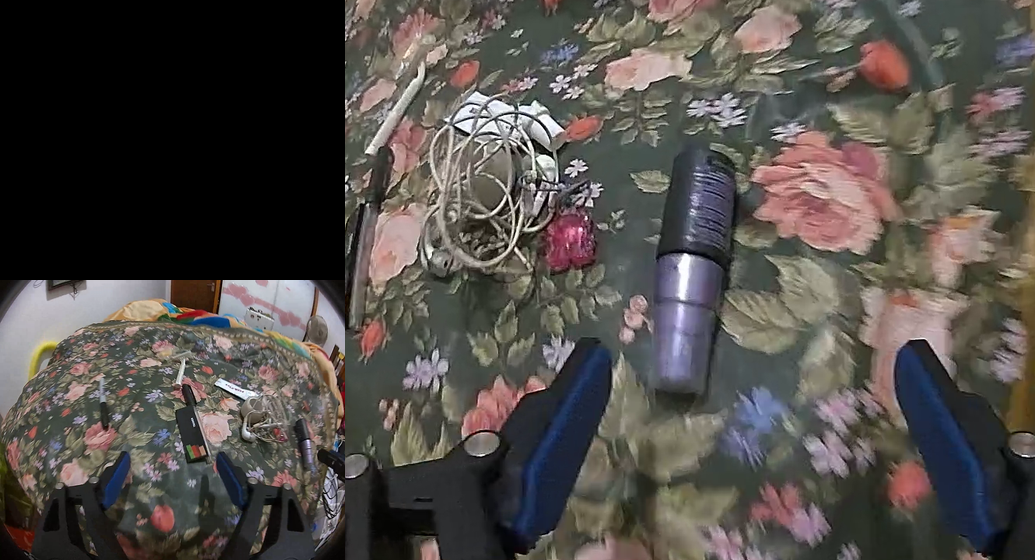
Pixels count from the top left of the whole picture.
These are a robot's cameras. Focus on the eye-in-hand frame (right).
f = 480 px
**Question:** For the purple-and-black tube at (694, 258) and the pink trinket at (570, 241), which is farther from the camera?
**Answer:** pink trinket

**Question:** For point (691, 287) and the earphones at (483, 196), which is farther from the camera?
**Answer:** earphones at (483, 196)

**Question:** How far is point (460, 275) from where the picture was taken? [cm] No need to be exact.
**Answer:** 21

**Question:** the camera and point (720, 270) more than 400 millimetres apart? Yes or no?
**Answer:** No

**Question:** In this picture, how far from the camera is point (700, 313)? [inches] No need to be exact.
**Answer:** 6

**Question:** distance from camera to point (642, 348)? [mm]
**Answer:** 172

